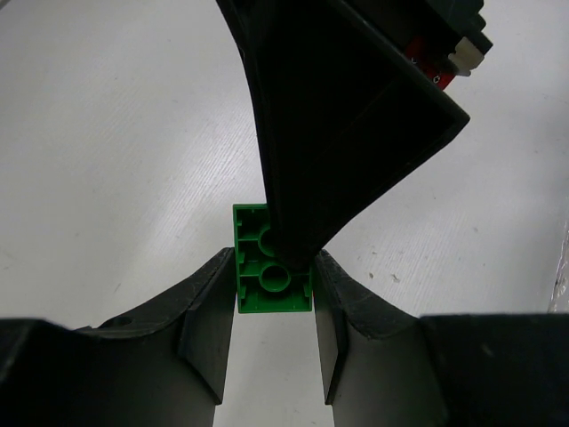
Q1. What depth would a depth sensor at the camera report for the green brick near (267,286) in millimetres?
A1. 142 mm

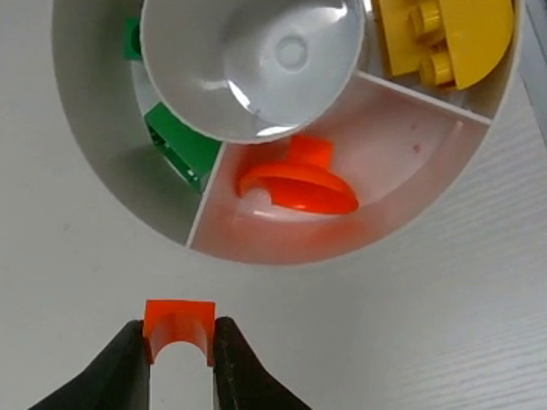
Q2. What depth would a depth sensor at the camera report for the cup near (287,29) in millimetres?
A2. 260 mm

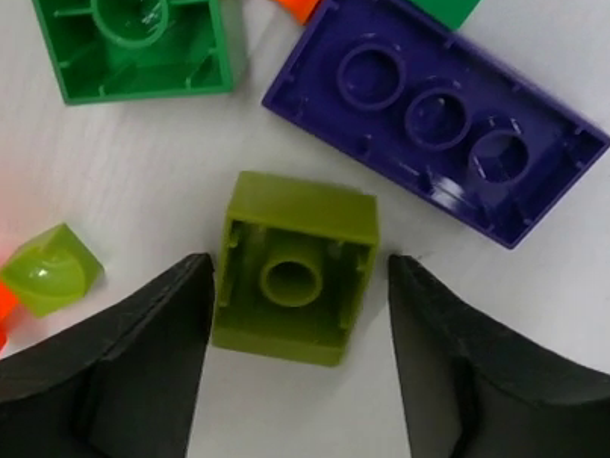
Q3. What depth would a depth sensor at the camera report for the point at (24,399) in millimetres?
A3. 62 mm

